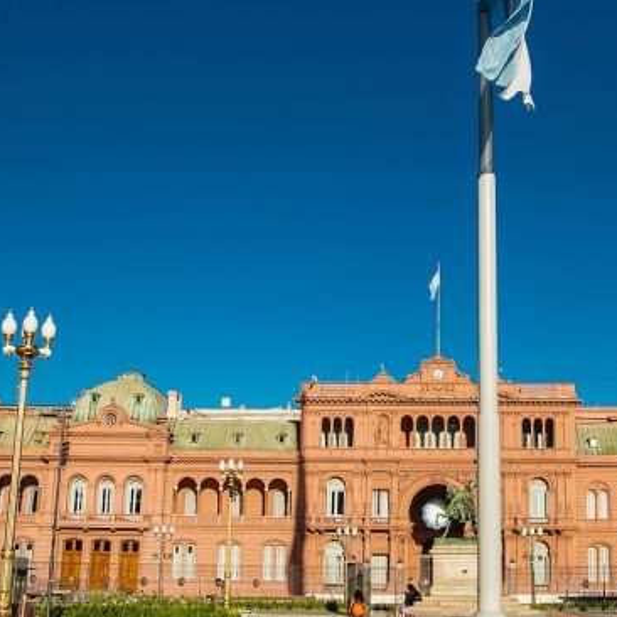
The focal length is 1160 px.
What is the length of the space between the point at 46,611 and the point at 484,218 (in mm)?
23970

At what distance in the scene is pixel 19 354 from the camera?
113ft

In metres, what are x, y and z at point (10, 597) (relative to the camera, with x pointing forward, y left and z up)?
(37.21, 9.29, -9.00)

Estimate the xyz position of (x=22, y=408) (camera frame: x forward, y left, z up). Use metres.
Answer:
(33.11, 8.02, -2.79)

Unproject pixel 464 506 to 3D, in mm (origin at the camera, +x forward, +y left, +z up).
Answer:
(56694, -7527, -9508)

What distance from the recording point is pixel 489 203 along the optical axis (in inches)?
1460

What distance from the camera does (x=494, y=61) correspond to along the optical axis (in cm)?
3648

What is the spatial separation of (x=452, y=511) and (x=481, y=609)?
20270 millimetres

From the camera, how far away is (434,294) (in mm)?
79384

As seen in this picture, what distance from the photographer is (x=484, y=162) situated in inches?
1471

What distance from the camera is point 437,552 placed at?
177 feet

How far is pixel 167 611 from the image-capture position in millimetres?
52005

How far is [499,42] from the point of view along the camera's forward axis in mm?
36536

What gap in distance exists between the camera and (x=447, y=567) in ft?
177
